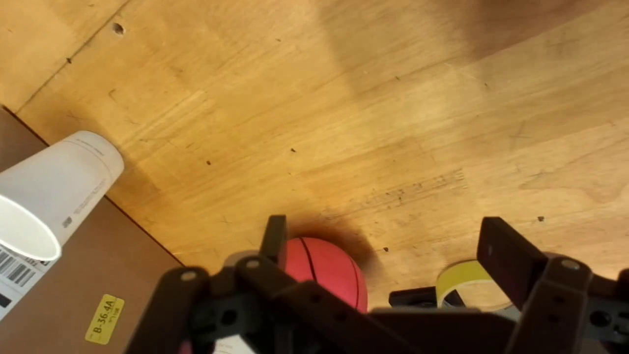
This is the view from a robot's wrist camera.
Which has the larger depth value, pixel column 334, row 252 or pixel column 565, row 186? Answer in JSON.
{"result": "pixel column 334, row 252"}

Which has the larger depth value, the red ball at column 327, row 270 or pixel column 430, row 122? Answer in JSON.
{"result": "red ball at column 327, row 270"}

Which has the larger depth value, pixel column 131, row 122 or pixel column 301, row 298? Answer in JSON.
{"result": "pixel column 131, row 122"}

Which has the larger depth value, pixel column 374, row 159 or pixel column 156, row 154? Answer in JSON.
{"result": "pixel column 156, row 154"}

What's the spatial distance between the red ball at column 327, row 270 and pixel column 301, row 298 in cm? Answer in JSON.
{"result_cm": 22.7}

